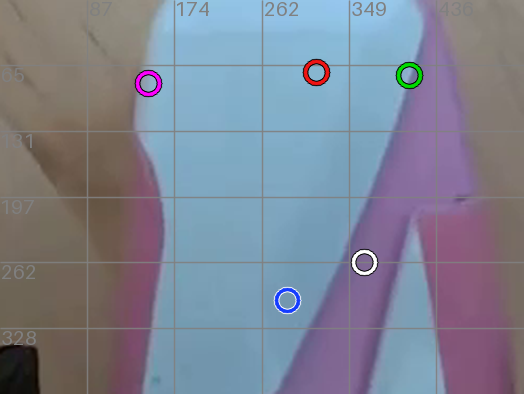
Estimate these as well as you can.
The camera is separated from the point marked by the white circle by 9.0 cm.
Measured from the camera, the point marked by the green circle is 8.7 cm away.
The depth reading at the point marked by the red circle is 8.5 cm.
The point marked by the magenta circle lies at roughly 8.4 cm from the camera.
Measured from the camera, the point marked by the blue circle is 9.0 cm away.
